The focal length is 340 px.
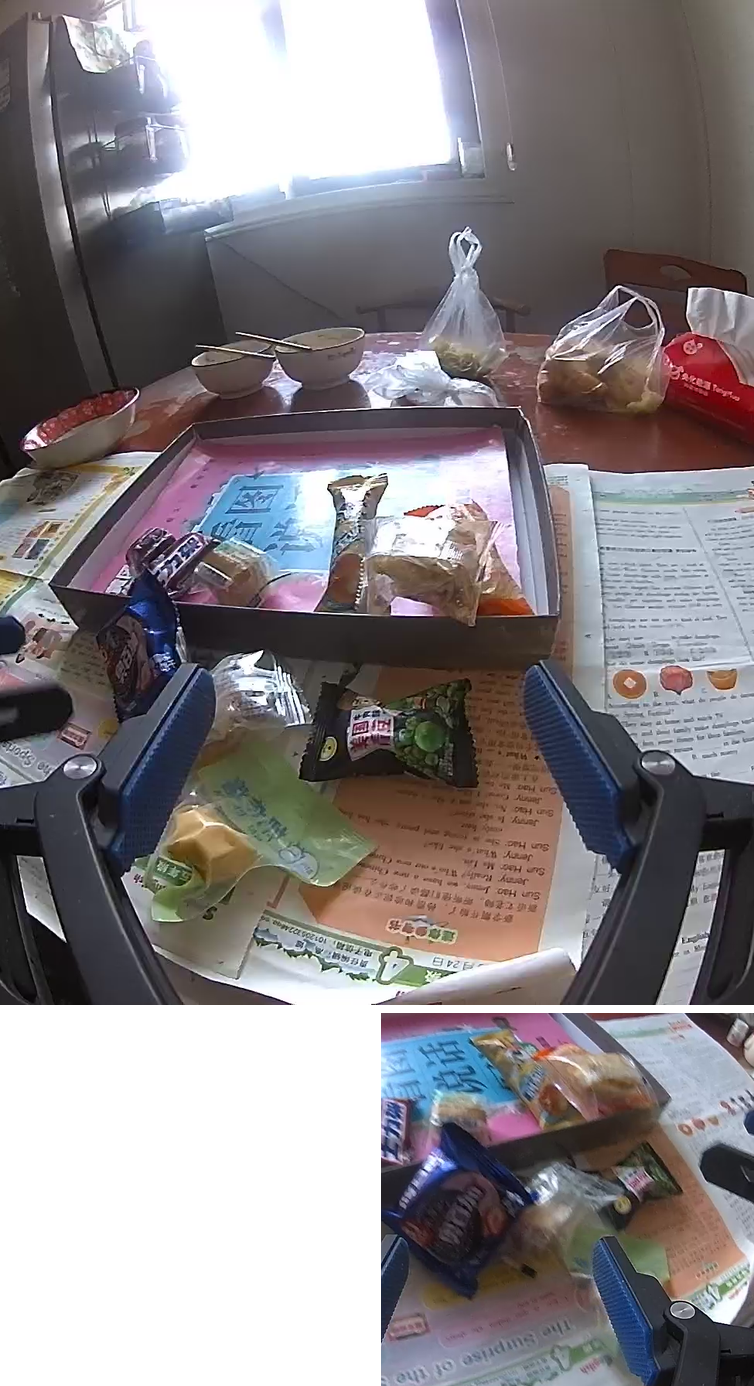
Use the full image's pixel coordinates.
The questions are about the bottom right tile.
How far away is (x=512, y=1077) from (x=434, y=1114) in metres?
0.081

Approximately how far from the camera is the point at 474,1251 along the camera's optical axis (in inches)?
6.90

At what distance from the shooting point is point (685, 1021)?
0.487m

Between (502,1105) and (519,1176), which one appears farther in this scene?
(502,1105)

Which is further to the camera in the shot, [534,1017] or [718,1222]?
[534,1017]

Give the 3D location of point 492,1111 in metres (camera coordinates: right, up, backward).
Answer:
(-0.057, 0.067, -0.254)

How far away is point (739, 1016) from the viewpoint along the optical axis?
0.540 metres

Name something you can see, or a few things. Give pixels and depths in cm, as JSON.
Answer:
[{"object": "blue snack packet", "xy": [458, 1216], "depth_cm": 16.9}, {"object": "tray", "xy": [385, 1179], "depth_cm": 16.9}]

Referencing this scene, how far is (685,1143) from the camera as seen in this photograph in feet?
1.054

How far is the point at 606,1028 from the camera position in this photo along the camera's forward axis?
0.417m

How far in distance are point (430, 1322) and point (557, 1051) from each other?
244 mm

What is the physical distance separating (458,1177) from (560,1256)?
0.231 feet

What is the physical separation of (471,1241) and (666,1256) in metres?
0.141

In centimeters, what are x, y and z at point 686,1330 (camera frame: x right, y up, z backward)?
(3.0, -3.2, -7.7)

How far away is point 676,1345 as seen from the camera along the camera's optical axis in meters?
0.077

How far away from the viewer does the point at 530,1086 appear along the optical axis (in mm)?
248

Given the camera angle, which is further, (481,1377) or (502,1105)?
(502,1105)

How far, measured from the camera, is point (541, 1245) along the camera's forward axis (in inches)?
7.34
